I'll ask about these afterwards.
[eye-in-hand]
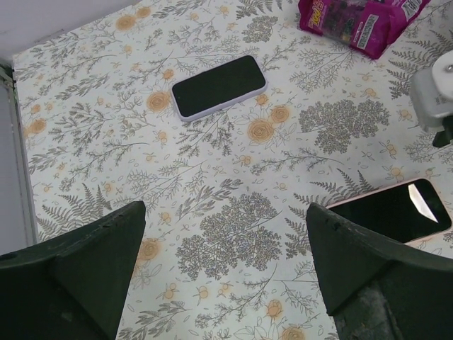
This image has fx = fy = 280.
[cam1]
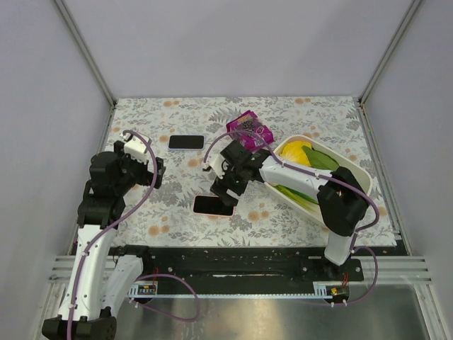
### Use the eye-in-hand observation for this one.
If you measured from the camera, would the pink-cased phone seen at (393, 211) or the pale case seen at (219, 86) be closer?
the pink-cased phone

